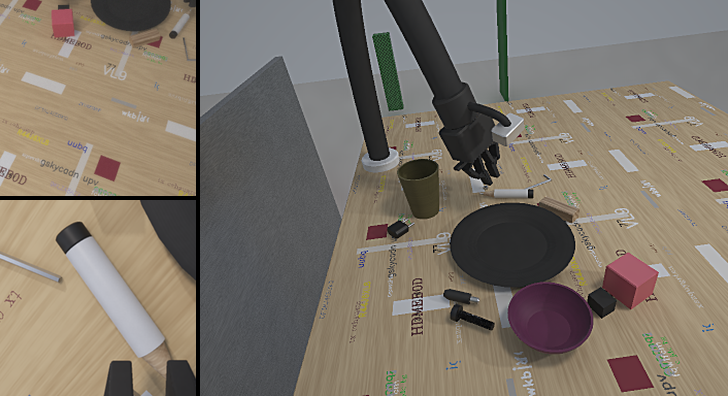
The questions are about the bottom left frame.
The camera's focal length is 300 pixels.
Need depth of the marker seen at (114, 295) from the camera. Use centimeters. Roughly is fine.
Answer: 16 centimeters or so.
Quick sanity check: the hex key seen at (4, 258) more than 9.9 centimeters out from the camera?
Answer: yes
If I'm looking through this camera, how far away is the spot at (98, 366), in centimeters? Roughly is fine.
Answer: Its depth is about 19 centimeters.
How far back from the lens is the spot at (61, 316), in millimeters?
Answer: Approximately 188 millimeters.
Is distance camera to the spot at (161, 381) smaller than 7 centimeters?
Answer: no
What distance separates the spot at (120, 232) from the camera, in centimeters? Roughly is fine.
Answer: Its depth is about 17 centimeters.
